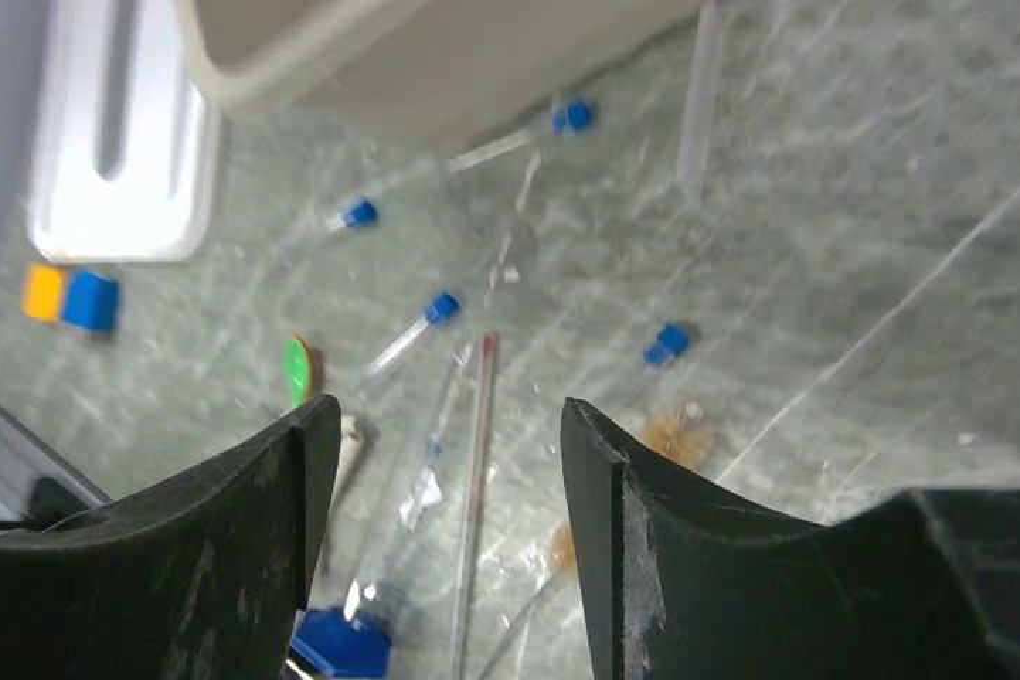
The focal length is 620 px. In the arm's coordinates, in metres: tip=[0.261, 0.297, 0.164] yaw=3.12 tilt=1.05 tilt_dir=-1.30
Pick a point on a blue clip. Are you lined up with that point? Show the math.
Blue clip: at (672, 340)
Spot straight below the gripper: (618, 410)
Gap right in the image: about 0.027 m
Gap up in the image: about 0.032 m
Image right, in the arm's axes = (cos(yaw), sin(yaw)) = (cos(3.12), sin(3.12)) = (-1.000, 0.022)
Image up, in the arm's axes = (-sin(yaw), cos(yaw)) = (-0.022, -1.000)
Move = gap right * image right + gap up * image up = 0.027 * (-1.000, 0.022) + 0.032 * (-0.022, -1.000) = (-0.028, -0.031) m
Goal = tip + move = (0.261, 0.297) + (-0.028, -0.031) = (0.233, 0.266) m
Length of the move = sqrt((-0.028)^2 + (-0.031)^2) = 0.042 m
Lined up (within 0.02 m)? 0.042 >= 0.02, so no
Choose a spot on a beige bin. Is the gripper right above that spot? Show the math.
Beige bin: at (422, 70)
Spot straight below the gripper: (618, 410)
Gap right in the image: about -0.049 m
Gap up in the image: about 0.134 m
Image right, in the arm's axes = (cos(yaw), sin(yaw)) = (cos(3.12), sin(3.12)) = (-1.000, 0.022)
Image up, in the arm's axes = (-sin(yaw), cos(yaw)) = (-0.022, -1.000)
Move = gap right * image right + gap up * image up = -0.049 * (-1.000, 0.022) + 0.134 * (-0.022, -1.000) = (0.046, -0.135) m
Goal = tip + move = (0.261, 0.297) + (0.046, -0.135) = (0.307, 0.162) m
Length of the move = sqrt(0.046^2 + (-0.135)^2) = 0.143 m
Lined up (within 0.02 m)? 0.143 >= 0.02, so no
